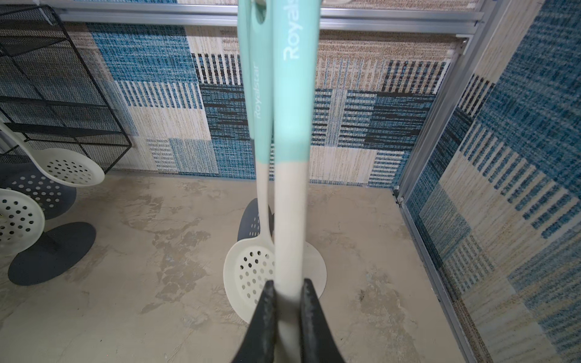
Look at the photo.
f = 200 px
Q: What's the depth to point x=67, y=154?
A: Looks like 43.0 cm.
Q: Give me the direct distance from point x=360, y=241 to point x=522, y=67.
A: Looks like 38.2 cm.
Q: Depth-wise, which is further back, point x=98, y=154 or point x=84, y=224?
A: I'd go with point x=98, y=154.
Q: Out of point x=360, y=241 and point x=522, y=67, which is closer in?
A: I'd say point x=522, y=67.
